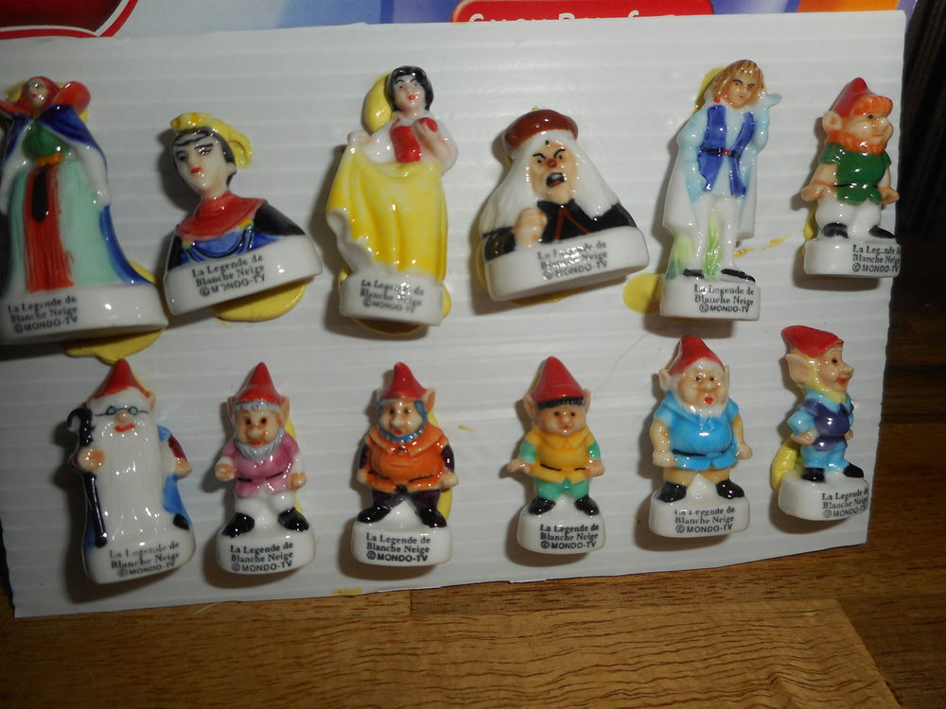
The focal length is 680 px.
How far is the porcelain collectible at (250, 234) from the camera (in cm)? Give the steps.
Edge pixels: (223, 121), (223, 319)
Real size ≈ 3.3 cm
Size in the image = 319 - 121 = 198 px
Depth = focal length · real size / size in the image = 680 · 3.3 / 198 = 11.3 cm
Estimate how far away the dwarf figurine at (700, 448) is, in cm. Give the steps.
Edge pixels: (696, 336), (693, 537)
Real size ≈ 3.2 cm
Size in the image = √((696 - 693)² + (537 - 336)²) = 201 px
Depth = focal length · real size / size in the image = 680 · 3.2 / 201 = 10.8 cm
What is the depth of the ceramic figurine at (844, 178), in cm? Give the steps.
Edge pixels: (855, 78), (860, 277)
Real size ≈ 3.1 cm
Size in the image = √((860 - 855)² + (277 - 78)²) = 199 px
Depth = focal length · real size / size in the image = 680 · 3.1 / 199 = 10.6 cm
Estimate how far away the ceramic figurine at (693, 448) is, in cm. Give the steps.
Edge pixels: (696, 336), (693, 537)
Real size ≈ 3.2 cm
Size in the image = √((696 - 693)² + (537 - 336)²) = 201 px
Depth = focal length · real size / size in the image = 680 · 3.2 / 201 = 10.8 cm
